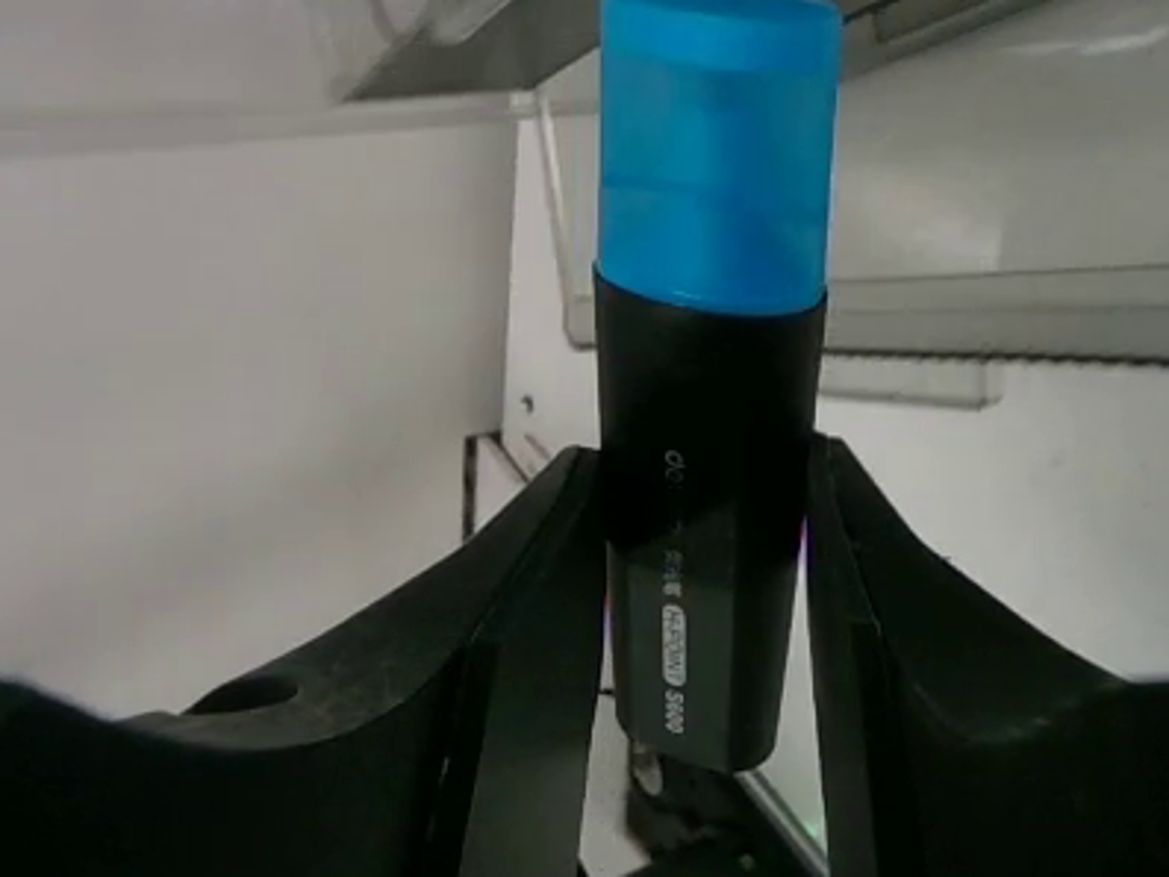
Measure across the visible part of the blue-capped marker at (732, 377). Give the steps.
Real size ~ 2.5 cm
Edges: (597, 368), (815, 383)
Size in pixels = sqrt((815 - 597)**2 + (383 - 368)**2) = 219 px
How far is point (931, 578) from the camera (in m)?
0.096
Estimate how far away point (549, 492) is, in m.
0.122
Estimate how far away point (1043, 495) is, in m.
0.325
